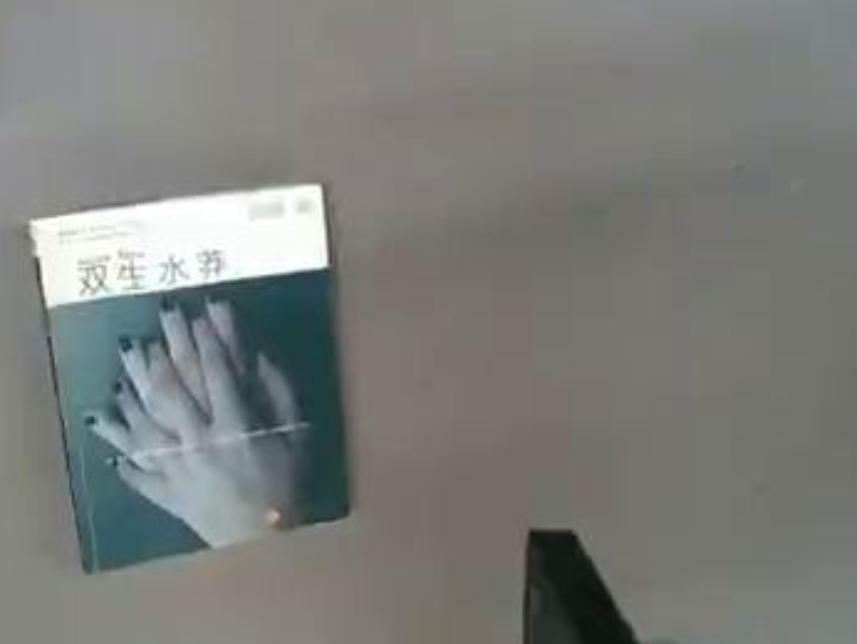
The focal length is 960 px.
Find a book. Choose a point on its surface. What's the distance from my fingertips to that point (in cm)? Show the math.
Where the fingertips would meet: at (248, 543), depth: about 15.6 cm
Book: at (191, 335), depth: about 55.7 cm
Ahead = object depth - fingertip depth = 55.7 - 15.6 = 40.1 cm
Right of the fingertips: about -5.4 cm
Down from the fingertips: about 0.9 cm
Total distance = sqrt(ahead^2 + right^2 + down^2) = sqrt(40.1^2 + (-5.4)^2 + 0.9^2) = 40.5 cm
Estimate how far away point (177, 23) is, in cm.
54.8
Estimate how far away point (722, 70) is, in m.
0.576
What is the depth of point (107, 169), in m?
0.561
